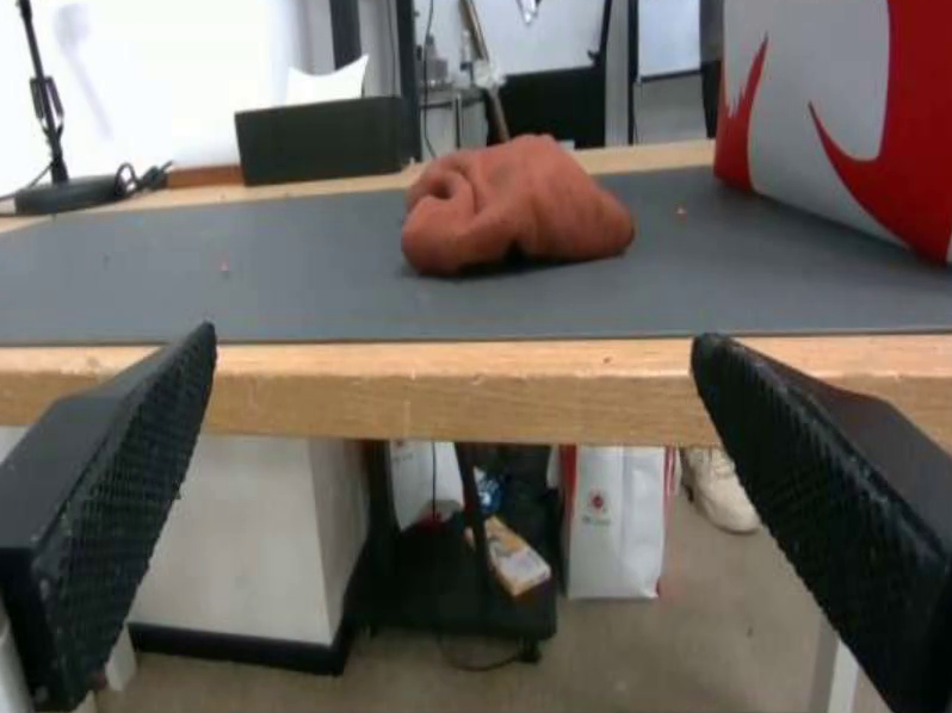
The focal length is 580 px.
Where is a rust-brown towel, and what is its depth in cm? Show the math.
Pixel: (514, 197)
Edges: (408, 214), (607, 192)
Size in the image = sqrt((607 - 408)^2 + (214 - 192)^2) = 200 px
Physical size ≈ 11.3 cm
Depth = focal length * physical size / size in the image = 580 * 11.3 / 200 = 32.8 cm
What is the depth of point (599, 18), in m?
2.649
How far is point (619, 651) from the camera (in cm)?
111.4
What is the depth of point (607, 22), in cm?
248.7
